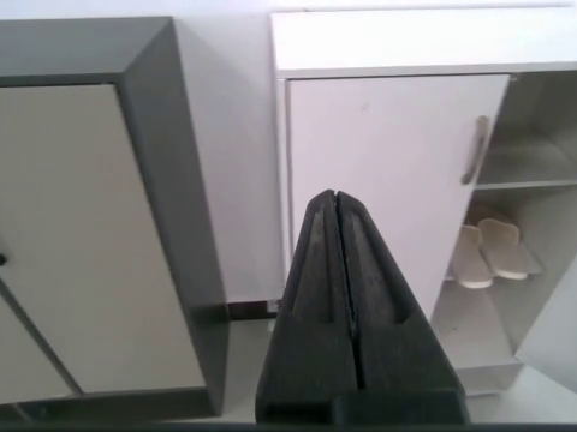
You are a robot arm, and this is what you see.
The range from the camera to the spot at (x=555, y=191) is 69.7cm.
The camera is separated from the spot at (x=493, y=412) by 89.4cm.
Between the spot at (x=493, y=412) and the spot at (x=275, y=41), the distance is 92.5cm.
